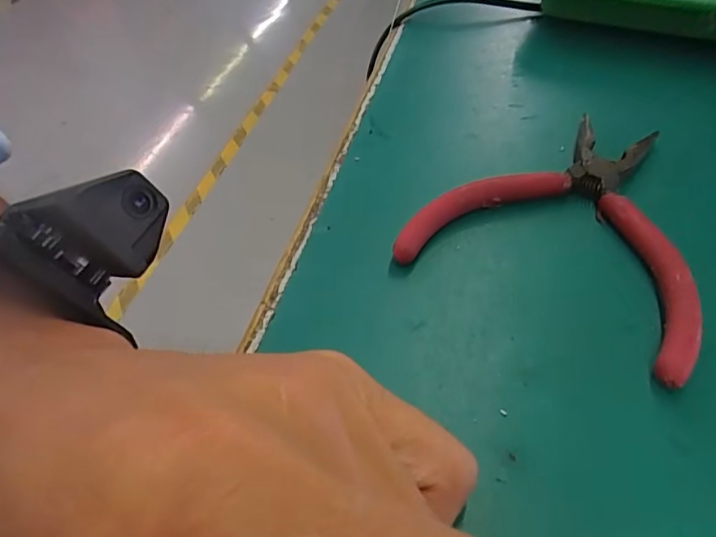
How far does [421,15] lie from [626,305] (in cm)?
21.7

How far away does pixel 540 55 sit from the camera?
29.4cm

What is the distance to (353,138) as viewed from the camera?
0.745ft

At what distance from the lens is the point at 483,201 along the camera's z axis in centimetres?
19.0

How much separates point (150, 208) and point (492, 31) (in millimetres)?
232

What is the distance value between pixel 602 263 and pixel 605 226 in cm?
1.8

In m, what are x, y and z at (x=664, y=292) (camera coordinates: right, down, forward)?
(0.098, 0.008, 0.161)

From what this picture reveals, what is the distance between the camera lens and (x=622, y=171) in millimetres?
196

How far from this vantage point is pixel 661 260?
0.166 m

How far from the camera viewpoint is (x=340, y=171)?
214 millimetres

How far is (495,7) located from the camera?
30.4cm

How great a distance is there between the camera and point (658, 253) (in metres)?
0.167

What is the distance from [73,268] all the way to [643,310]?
0.186m

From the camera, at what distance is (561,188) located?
194mm

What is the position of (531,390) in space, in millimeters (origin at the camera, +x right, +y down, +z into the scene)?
(50, 35, 145)

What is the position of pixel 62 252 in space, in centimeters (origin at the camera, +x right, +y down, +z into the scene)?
(-9.5, -0.5, 16.4)

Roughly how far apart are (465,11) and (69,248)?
249 millimetres
